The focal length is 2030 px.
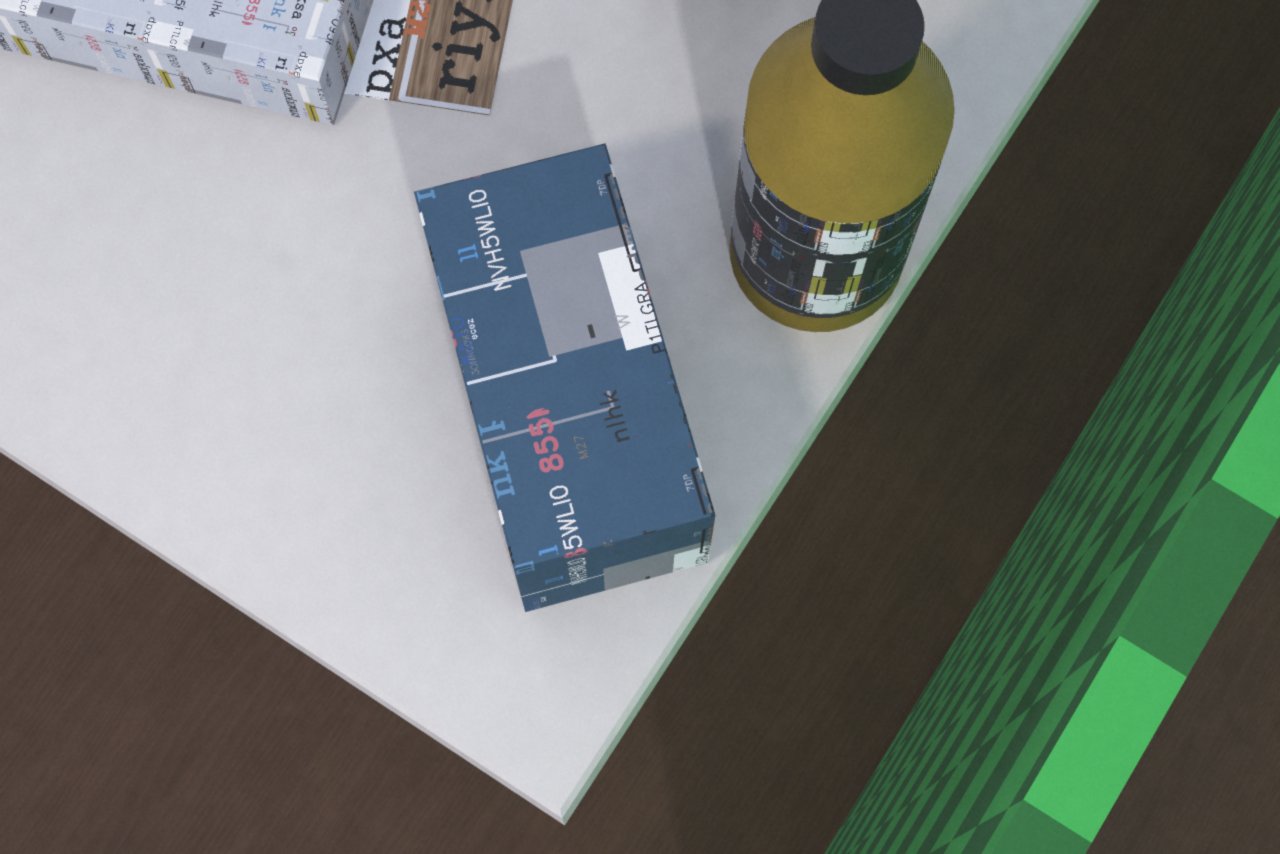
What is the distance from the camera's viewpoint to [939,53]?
738mm

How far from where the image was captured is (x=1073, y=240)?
1675mm

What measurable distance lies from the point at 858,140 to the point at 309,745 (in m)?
1.078

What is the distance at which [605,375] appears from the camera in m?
0.631

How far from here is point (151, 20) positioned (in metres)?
0.698

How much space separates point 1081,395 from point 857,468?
0.193 meters

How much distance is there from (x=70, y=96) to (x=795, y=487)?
95.7 centimetres

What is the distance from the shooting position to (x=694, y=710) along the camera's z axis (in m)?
1.565

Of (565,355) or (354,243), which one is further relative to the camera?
(354,243)

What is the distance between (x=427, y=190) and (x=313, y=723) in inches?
38.59

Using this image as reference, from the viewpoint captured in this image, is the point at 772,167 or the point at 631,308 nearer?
the point at 772,167

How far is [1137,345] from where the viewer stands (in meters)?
1.586

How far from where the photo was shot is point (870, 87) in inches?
21.98

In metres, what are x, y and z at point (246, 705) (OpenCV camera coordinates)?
(-0.304, 0.215, 1.565)

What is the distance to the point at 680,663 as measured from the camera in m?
1.575

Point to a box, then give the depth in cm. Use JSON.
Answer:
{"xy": [567, 377], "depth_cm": 63.0}

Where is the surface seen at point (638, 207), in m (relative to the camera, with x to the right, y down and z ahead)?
(-0.001, -0.078, 0.721)

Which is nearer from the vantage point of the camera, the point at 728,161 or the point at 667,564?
the point at 667,564
